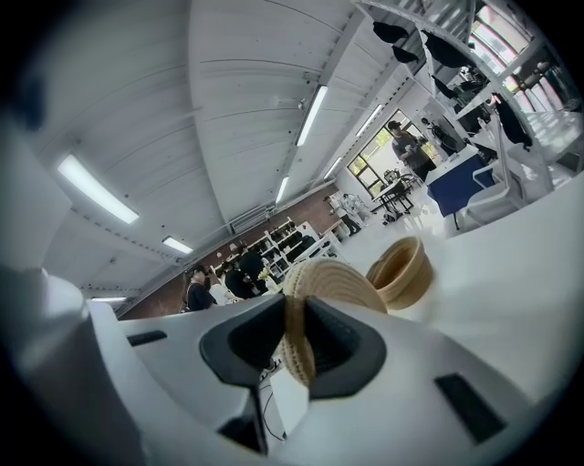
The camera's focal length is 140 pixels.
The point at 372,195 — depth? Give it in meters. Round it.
4.7 metres
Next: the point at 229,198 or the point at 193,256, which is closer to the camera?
the point at 229,198
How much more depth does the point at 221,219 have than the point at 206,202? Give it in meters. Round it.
1.1 metres
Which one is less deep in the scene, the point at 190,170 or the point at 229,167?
the point at 190,170
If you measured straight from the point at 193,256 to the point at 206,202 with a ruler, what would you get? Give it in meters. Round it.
2.4 metres
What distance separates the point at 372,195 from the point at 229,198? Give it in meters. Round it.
4.8 metres
